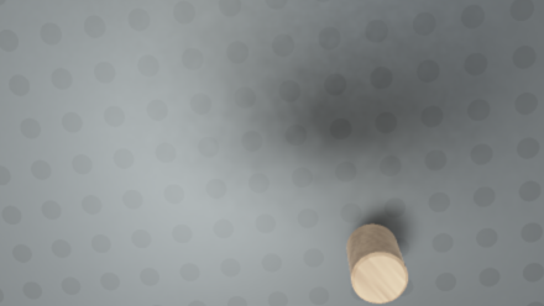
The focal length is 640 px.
Roughly how far is the spot at pixel (53, 179) from the spot at pixel (167, 221) in the actual scene? Report lengths in inches. Use a full sentence. Measured point to point, the spot at pixel (53, 179) and the spot at pixel (167, 221) are 2.1 in apart.
Any idea how far the cylinder at (376, 264) is from the spot at pixel (53, 184)? Report lengths in inches. Use a full sentence. The distance of the cylinder at (376, 264) from the spot at pixel (53, 184) is about 5.6 in.
What depth does the camera see the cylinder at (376, 264) at? Report lengths in inches. Use a full sentence. The range from the camera to the cylinder at (376, 264) is 9.7 in.
The spot at pixel (53, 179) is how far from the camera? Report lengths in inches. Use a full sentence. The camera depth at the spot at pixel (53, 179) is 11.0 in.
Find the distance between the spot at pixel (380, 0) and the camera. Report lengths in inches. Use a full sentence. From the lens, the spot at pixel (380, 0) is about 10.0 in away.
How far is the spot at pixel (29, 174) from where the picture was taken? Report lengths in inches. Use a full sentence. In this image, the depth of the spot at pixel (29, 174) is roughly 11.0 in.
At what distance from the camera does the spot at pixel (167, 221) appear? Report lengths in inches. Use a full sentence. The camera depth at the spot at pixel (167, 221) is 11.1 in.
